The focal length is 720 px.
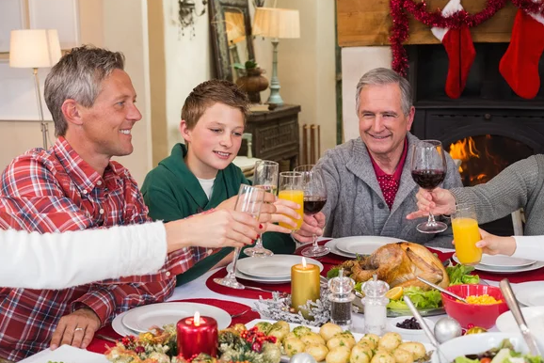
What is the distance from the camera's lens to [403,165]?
271cm

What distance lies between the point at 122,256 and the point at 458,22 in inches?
119

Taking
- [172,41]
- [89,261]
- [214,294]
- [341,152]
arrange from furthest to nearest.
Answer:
[172,41], [341,152], [214,294], [89,261]

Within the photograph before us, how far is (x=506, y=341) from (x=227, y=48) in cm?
493

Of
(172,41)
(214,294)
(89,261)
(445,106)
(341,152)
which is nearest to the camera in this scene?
(89,261)

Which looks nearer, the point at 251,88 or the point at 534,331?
the point at 534,331

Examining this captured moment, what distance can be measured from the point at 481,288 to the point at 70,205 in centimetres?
98

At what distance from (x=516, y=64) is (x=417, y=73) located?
633 millimetres

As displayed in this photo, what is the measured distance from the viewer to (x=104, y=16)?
497 centimetres

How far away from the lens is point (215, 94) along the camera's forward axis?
2.43 m

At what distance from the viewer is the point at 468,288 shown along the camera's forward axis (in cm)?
160

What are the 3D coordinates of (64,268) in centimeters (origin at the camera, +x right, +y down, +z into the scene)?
(-36, 15, 126)

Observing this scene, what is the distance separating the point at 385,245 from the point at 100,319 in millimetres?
705

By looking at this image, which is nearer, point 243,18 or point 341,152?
point 341,152

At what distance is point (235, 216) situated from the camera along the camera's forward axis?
1499mm

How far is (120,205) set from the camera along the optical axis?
1996 mm

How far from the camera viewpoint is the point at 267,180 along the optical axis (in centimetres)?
184

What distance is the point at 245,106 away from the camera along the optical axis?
2480 millimetres

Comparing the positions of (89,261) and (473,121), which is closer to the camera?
(89,261)

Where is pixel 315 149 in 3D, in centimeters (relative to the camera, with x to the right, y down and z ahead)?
(41, -30, 671)

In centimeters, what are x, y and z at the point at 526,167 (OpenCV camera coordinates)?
(86, -5, 244)

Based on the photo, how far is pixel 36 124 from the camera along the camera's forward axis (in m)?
5.38

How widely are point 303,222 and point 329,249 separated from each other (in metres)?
0.13
